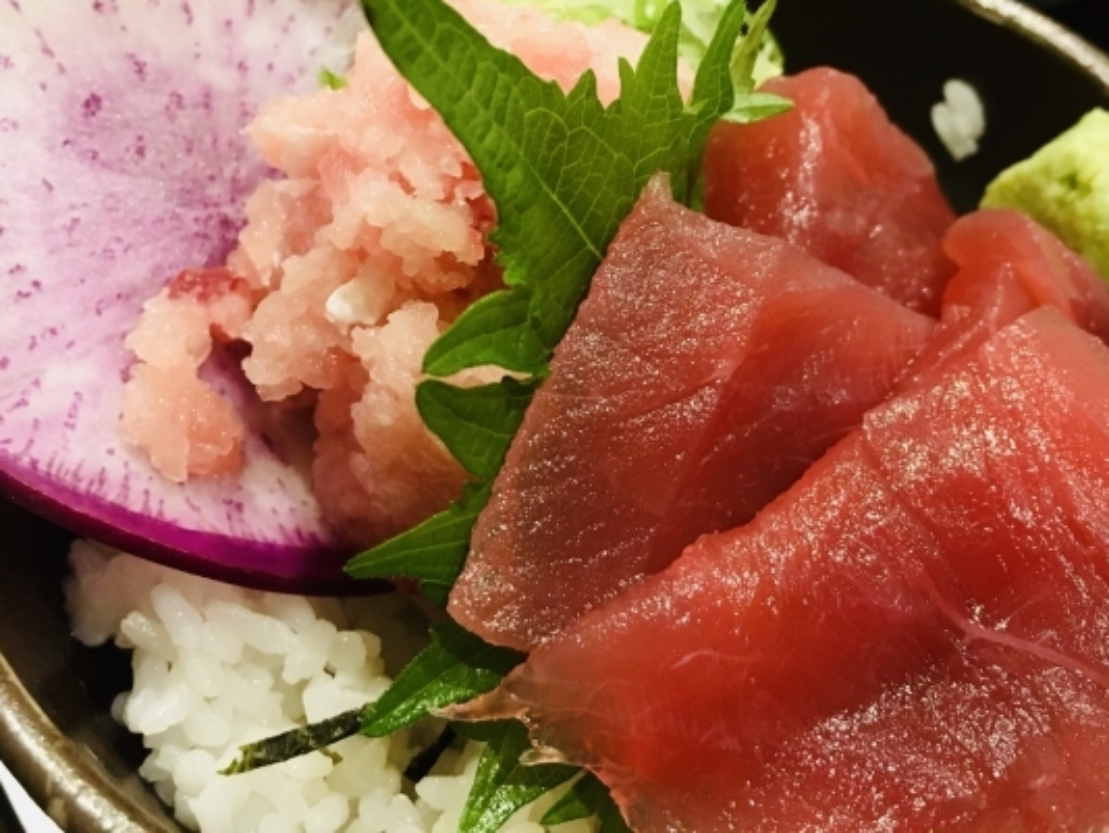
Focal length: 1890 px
Please tell me the depth of the thick tuna sashimi at <673, 414> as seen from the camera.
Close to 6.5 inches.
If I'm looking through this camera, how far away is the shredded nori strip at <295, 742>?
About 6.9 inches from the camera.
So how far away from us is the green herb leaf at <536, 202> in this picture?
About 6.7 inches.
i need the depth for point <756, 568>
It's 6.3 inches away.
Compute the depth of the minced tuna negitoro at <347, 279> in camera coordinates.
Its depth is about 7.1 inches.
Where along the depth axis is point <777, 156>, counting from the camera?
I'd estimate 7.5 inches.
What distance is point <372, 331> from the camera at?
Somewhere near 6.9 inches.
